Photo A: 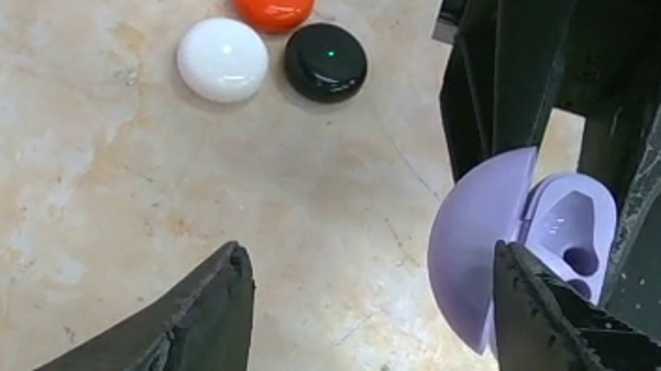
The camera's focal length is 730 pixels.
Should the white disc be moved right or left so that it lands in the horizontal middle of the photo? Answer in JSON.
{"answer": "right"}
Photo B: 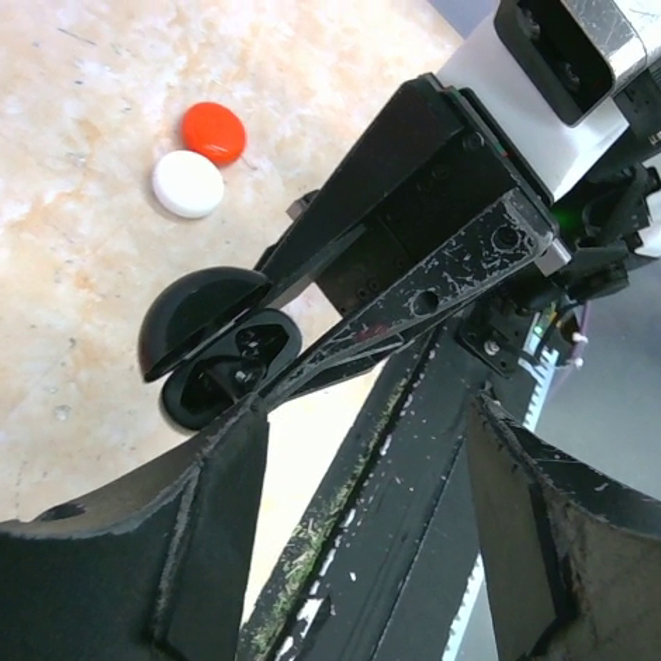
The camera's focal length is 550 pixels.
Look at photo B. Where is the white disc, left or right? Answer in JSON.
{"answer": "left"}
